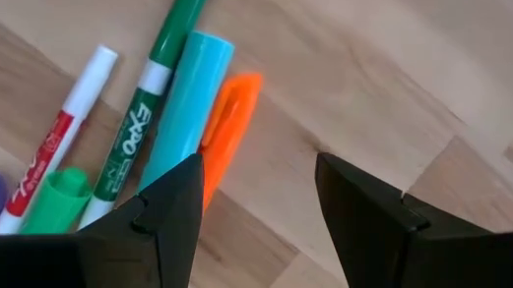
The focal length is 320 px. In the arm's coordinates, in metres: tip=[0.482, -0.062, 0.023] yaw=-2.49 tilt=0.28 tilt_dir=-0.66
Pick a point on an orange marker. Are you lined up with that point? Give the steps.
Orange marker: pixel (226, 135)
Going straight down, the gripper lands at: (261, 150)
Gap right in the picture ≈ -0.014 m
Gap up in the picture ≈ 0.008 m
Picture right, in the arm's axes = (cos(yaw), sin(yaw)) = (cos(-2.49), sin(-2.49)) = (-0.795, -0.606)
Picture up, in the arm's axes = (-sin(yaw), cos(yaw)) = (0.606, -0.795)
Move = gap right × picture right + gap up × picture up = -0.014 × (-0.795, -0.606) + 0.008 × (0.606, -0.795) = (0.016, 0.002) m
Target = tip + move = (0.482, -0.062) + (0.016, 0.002) = (0.498, -0.060) m
Length of the move = √(0.016² + 0.002²) = 0.016 m
Lined up (within 0.02 m)? 0.016 < 0.02, so yes
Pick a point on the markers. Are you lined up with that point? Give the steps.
Markers: pixel (192, 89)
Going straight down, the gripper lands at: (261, 150)
Gap right in the picture ≈ -0.026 m
Gap up in the picture ≈ 0.026 m
Picture right, in the arm's axes = (cos(yaw), sin(yaw)) = (cos(-2.49), sin(-2.49)) = (-0.795, -0.606)
Picture up, in the arm's axes = (-sin(yaw), cos(yaw)) = (0.606, -0.795)
Move = gap right × picture right + gap up × picture up = -0.026 × (-0.795, -0.606) + 0.026 × (0.606, -0.795) = (0.036, -0.005) m
Target = tip + move = (0.482, -0.062) + (0.036, -0.005) = (0.518, -0.067) m
Length of the move = √(0.036² + (-0.005)²) = 0.036 m
Lined up (within 0.02 m)? 0.036 ≥ 0.02, so no
